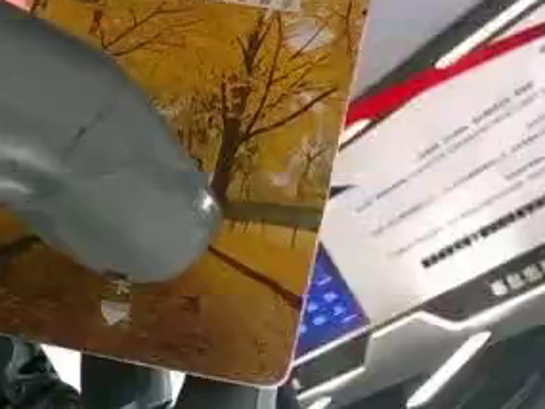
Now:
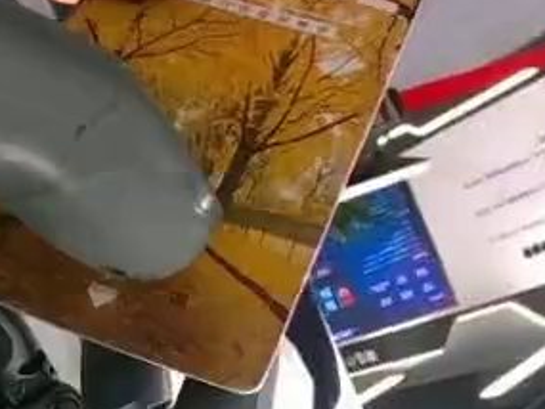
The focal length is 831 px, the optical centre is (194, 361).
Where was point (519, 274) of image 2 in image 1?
[421, 284]
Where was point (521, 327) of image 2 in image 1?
[432, 335]
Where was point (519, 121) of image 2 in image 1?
[397, 142]
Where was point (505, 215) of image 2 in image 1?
[399, 231]
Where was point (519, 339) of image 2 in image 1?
[432, 346]
